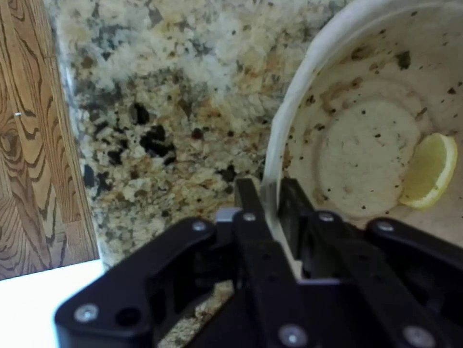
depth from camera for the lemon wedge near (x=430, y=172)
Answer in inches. 9.5 in, roughly.
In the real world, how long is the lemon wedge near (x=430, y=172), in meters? It's about 0.053 m long.
